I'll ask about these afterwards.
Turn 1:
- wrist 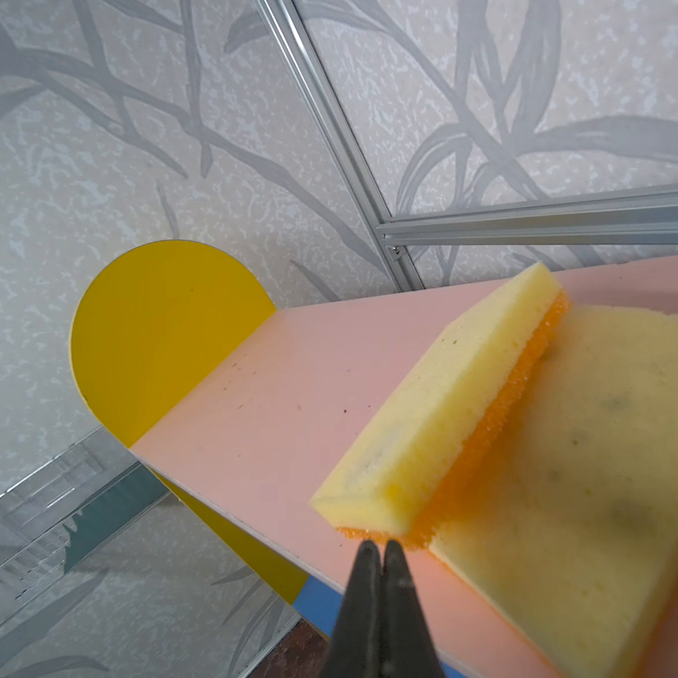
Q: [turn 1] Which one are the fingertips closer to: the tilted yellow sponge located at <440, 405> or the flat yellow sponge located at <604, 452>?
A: the tilted yellow sponge
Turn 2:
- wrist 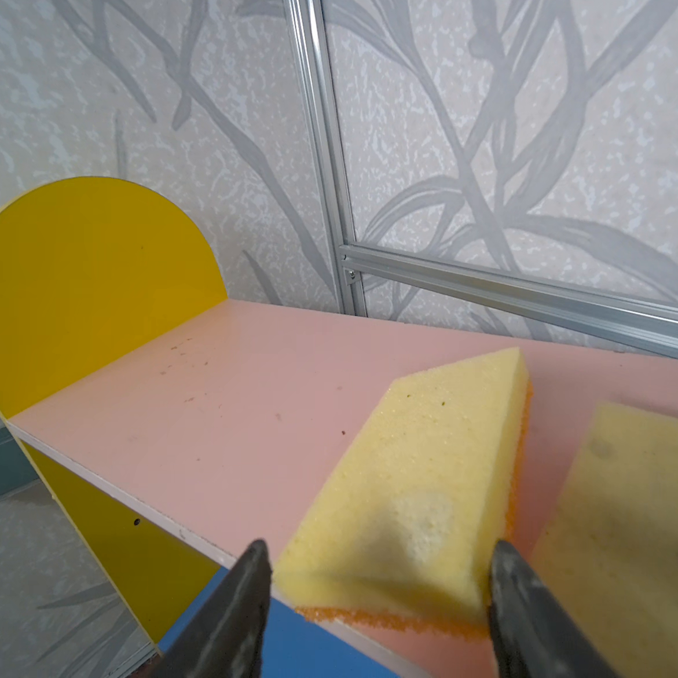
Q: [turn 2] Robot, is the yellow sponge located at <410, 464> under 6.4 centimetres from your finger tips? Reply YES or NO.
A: YES
